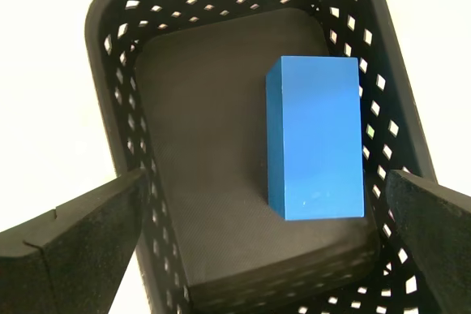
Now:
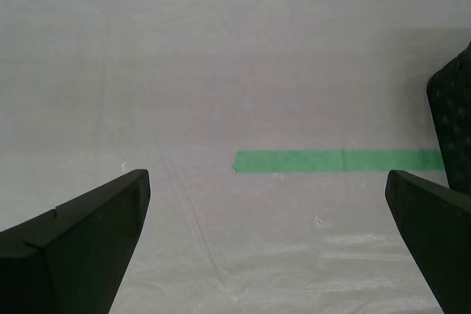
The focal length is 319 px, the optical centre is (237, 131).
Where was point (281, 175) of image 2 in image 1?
out of view
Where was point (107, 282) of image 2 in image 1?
on the gripper
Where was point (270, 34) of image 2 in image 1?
out of view
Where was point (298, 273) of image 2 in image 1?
out of view
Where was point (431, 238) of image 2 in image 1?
on the gripper
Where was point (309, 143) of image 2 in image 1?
out of view
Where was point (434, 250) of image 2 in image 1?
on the gripper
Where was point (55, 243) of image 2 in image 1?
on the gripper
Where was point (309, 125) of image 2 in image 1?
out of view
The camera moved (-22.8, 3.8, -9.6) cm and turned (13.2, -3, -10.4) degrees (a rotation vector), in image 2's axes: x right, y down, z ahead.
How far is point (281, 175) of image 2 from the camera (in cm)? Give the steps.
Same point in image 1: out of view, so can't triangulate
Depth ≈ 26.3 cm
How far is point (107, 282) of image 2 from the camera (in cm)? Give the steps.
Same point in image 1: it moves with the camera, so can't triangulate
Depth ≈ 8.0 cm
